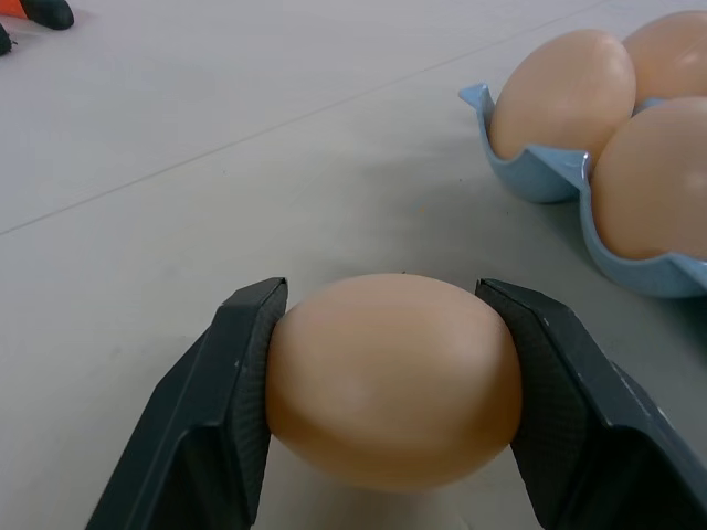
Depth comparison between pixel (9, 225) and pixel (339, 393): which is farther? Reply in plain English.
Measured from the camera, the farther of pixel (9, 225) and pixel (339, 393) is pixel (9, 225).

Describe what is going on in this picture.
A dark two-fingered gripper is holding a light brown egg above a pale, whitish surface. At the upper right, more brown eggs sit in a light-blue holder. Part of an orange and black object shows in the top left corner.

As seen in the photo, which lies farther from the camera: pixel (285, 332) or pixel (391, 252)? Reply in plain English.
Of pixel (285, 332) and pixel (391, 252), the one sitting further away is pixel (391, 252).

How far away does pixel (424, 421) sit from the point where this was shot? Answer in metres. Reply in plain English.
Looking through the camera, pixel (424, 421) is about 0.067 m away.

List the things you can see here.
Gripper fingers, brown eggs, light-blue egg holder, orange and black object, pale surface

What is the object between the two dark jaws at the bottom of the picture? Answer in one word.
Egg

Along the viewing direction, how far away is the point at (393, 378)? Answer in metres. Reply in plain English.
The point at (393, 378) is at a depth of 0.068 m.

